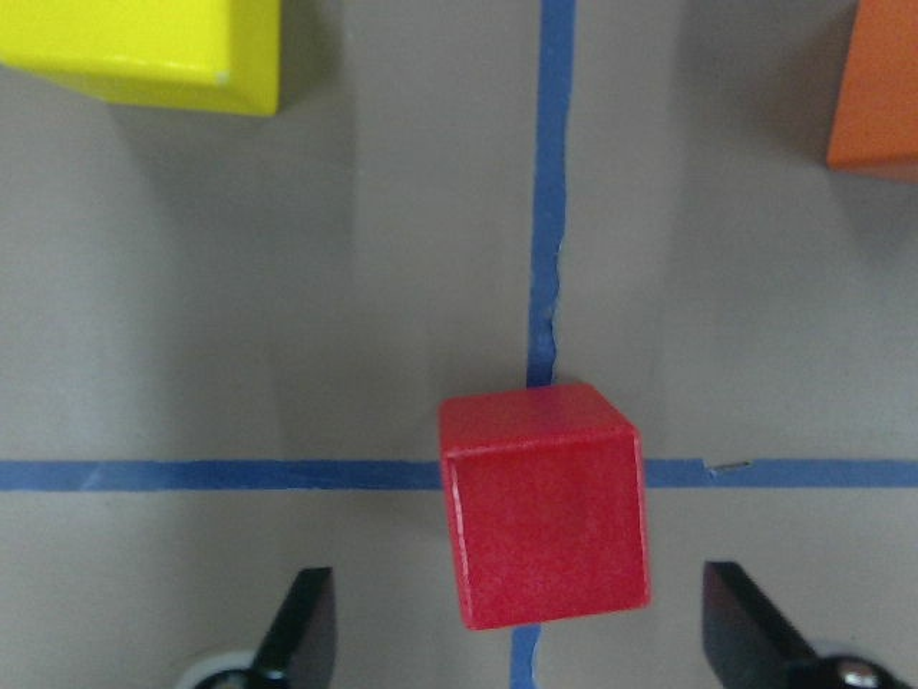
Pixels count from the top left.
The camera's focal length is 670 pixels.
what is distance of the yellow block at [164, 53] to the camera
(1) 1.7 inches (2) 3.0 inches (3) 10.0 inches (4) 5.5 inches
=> (4)
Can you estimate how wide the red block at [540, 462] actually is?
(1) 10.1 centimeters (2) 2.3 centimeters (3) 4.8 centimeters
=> (3)
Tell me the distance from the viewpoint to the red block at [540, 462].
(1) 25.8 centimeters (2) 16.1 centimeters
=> (2)
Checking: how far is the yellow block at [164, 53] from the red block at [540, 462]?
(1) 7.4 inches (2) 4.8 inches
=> (2)
